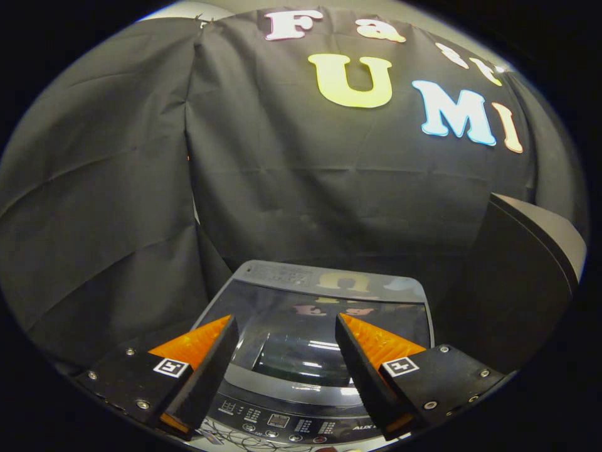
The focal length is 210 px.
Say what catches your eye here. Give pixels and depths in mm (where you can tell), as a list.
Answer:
- small grey top-loading washing machine (317, 282): 356 mm
- control panel (273, 424)

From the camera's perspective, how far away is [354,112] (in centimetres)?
59.5

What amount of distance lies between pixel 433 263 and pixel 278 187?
0.70 m

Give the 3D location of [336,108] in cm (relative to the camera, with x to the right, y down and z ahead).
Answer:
(12.7, -46.7, 59.4)

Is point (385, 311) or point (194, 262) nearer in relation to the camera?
point (385, 311)

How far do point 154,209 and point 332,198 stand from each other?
58.2 centimetres

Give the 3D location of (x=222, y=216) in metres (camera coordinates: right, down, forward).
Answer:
(-0.265, -0.040, 0.664)

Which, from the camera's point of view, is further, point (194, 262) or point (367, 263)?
point (367, 263)

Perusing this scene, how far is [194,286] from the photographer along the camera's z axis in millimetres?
625

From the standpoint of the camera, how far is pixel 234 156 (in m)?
0.61

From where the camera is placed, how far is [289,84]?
55.4 centimetres

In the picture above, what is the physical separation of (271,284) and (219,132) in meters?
0.57

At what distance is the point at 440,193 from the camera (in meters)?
0.64

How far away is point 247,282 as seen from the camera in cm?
35.7

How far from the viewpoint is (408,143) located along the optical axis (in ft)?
1.99

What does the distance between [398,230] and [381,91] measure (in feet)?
1.97

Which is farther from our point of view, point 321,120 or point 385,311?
point 321,120

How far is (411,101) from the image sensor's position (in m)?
0.55
